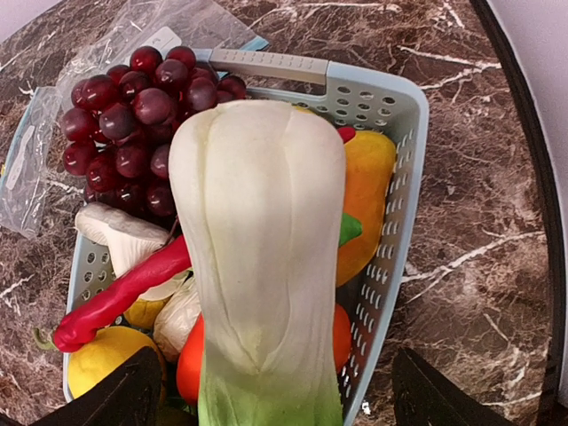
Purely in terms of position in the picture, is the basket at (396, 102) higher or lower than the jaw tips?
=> Higher.
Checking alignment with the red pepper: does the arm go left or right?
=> Left.
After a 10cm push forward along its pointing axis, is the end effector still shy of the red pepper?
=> No.
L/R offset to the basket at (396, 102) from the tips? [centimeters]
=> Right 7.5cm.
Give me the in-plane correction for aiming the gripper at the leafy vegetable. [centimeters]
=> Left 0.5cm / up 4.4cm.
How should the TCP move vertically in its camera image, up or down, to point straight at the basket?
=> Up.
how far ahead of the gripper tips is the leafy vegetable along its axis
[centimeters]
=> About 1.2cm.
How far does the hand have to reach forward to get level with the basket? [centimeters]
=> About 12.5cm.
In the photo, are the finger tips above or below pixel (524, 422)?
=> Above.
